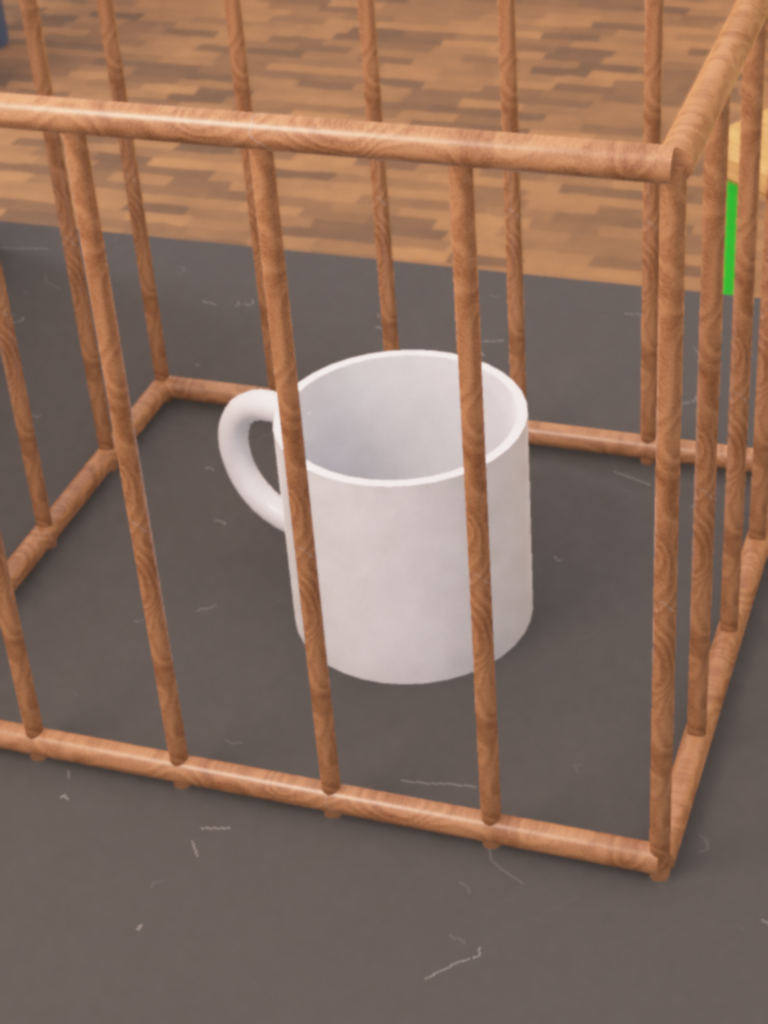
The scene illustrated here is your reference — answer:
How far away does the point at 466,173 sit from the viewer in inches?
17.12

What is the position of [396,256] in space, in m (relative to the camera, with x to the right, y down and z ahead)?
(0.016, -0.336, 2.572)

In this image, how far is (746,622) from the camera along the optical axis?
24.40 inches

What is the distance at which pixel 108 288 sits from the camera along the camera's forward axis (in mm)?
488

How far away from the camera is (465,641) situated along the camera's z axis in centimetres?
61.0

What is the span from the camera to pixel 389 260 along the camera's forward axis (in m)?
0.696

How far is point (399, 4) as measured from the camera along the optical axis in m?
3.329

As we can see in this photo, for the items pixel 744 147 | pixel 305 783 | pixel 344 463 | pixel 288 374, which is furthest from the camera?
pixel 344 463

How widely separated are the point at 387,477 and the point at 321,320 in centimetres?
16.7

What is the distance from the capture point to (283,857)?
0.556m

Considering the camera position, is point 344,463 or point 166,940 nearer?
point 166,940

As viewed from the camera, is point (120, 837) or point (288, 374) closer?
point (288, 374)

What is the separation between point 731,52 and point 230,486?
1.005 feet

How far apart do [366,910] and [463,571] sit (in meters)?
0.112

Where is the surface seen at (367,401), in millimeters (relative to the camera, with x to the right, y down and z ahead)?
(-5, -36, 642)

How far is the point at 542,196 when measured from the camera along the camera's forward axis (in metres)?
2.690

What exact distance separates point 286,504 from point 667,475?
0.175m

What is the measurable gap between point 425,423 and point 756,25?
0.208m

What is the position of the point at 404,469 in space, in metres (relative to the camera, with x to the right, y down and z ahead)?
(0.007, -0.014, 0.660)

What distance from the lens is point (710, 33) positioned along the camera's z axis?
3132mm

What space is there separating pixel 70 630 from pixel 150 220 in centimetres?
211.8

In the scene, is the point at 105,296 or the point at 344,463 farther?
the point at 344,463

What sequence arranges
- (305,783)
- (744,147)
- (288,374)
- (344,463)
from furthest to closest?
(344,463) > (305,783) > (744,147) > (288,374)
